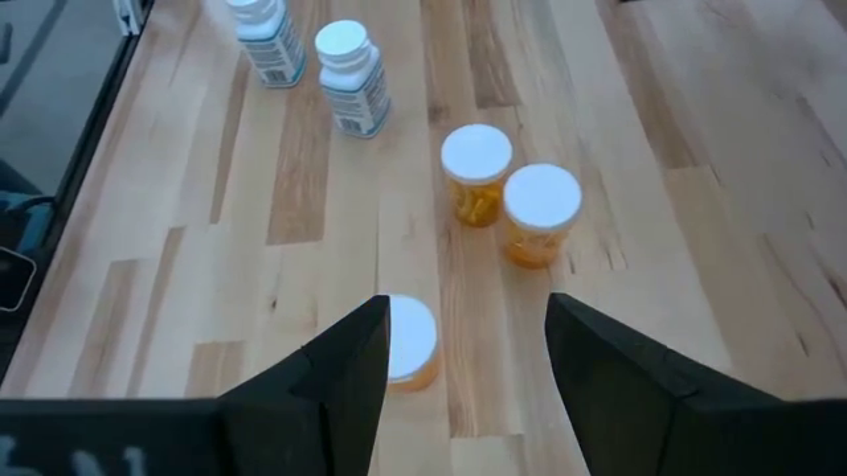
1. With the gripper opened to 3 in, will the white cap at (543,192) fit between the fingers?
Yes
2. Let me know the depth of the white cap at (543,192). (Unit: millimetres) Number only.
256
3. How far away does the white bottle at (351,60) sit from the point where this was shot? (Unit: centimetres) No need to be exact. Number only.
32
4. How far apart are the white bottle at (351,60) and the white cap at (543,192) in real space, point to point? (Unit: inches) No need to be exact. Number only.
7
